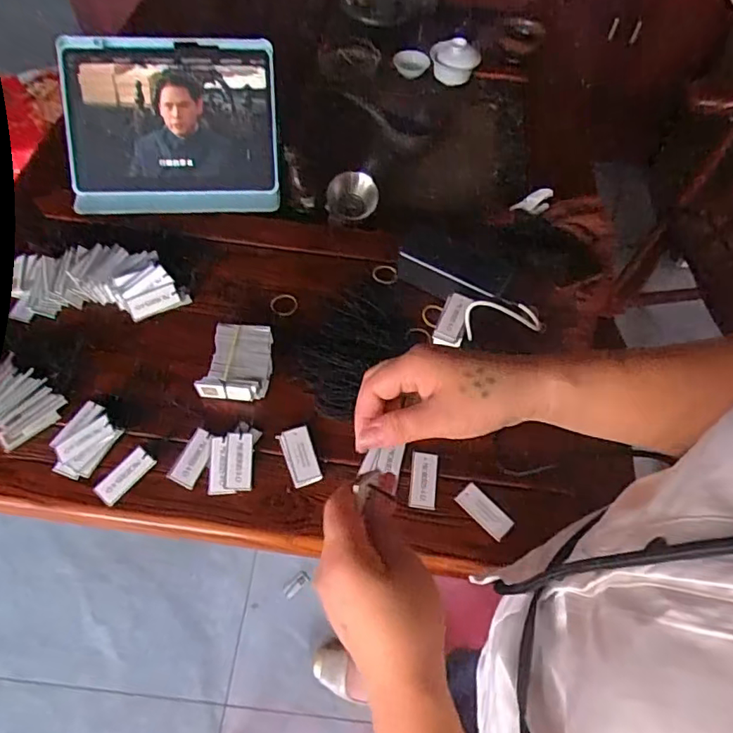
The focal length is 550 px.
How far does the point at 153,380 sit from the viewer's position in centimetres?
59.5

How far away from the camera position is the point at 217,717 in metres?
1.083

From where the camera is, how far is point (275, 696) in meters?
1.096

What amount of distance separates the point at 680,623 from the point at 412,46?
1060 mm

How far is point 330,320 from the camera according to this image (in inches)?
25.37

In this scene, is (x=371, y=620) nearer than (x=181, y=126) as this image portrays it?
Yes

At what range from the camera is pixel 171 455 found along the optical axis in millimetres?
559

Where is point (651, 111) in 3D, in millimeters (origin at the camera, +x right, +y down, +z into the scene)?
(698, -625, 1337)

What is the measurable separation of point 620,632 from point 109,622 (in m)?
1.256

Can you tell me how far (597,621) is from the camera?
218 mm

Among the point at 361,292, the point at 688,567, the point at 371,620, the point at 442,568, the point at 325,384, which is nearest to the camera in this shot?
the point at 688,567

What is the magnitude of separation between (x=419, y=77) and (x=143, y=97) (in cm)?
48.2

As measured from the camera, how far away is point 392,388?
1.151 ft

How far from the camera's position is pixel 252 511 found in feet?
1.737

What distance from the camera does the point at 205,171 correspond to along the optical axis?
737 mm

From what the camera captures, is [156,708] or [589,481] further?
[156,708]

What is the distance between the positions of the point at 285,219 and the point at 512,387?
513 mm

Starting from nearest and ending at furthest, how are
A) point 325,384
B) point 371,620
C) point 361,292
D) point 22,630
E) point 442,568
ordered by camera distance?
point 371,620, point 442,568, point 325,384, point 361,292, point 22,630

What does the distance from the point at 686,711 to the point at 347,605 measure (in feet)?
0.556

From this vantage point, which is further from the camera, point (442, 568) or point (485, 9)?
point (485, 9)

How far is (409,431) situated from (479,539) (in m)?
0.240

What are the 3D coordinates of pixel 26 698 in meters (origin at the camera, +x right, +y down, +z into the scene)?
(-0.705, 0.689, 1.130)

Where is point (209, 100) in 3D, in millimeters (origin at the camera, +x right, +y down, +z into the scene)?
(-208, -352, 721)
